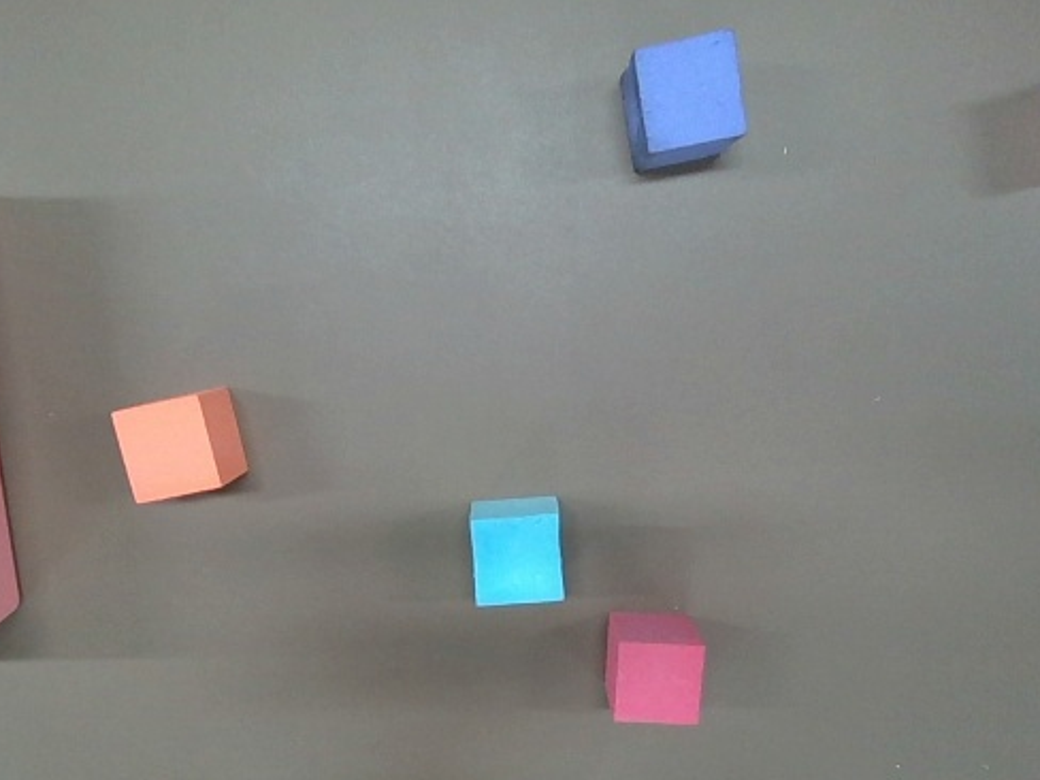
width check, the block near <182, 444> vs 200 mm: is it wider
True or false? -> false
